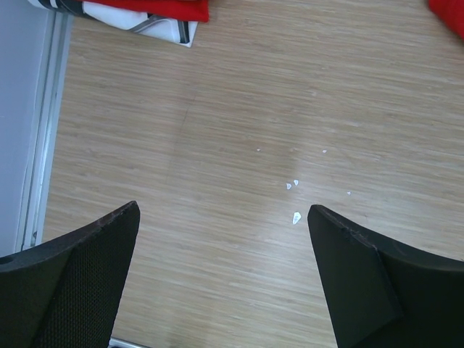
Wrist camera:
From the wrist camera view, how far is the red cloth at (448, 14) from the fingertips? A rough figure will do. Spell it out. Thirty-six centimetres
